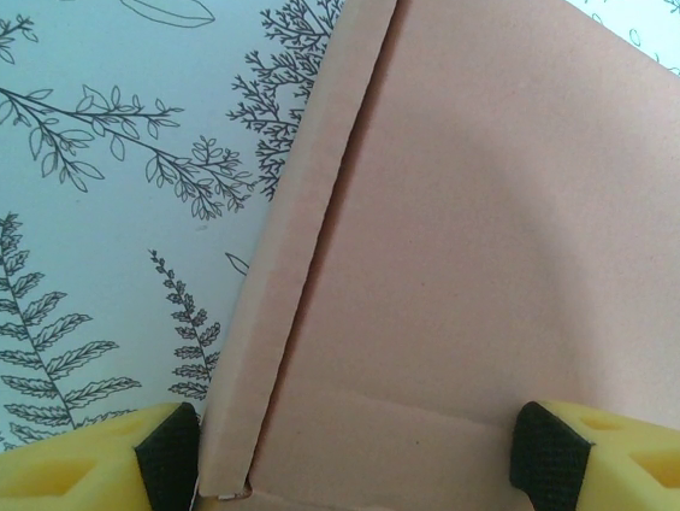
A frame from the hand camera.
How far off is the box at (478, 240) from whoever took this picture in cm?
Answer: 9.9
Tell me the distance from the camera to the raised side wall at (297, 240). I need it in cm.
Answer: 8.4
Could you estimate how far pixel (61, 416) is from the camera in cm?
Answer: 9.9
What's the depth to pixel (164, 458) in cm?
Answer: 8.0
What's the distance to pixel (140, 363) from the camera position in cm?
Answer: 10.4
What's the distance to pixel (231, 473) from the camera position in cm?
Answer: 8.1
